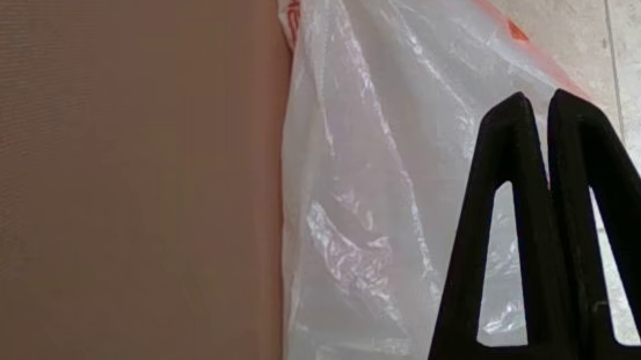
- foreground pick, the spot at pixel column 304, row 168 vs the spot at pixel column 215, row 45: spot at pixel column 215, row 45
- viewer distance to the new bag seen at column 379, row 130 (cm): 52
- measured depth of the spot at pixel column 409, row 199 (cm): 52
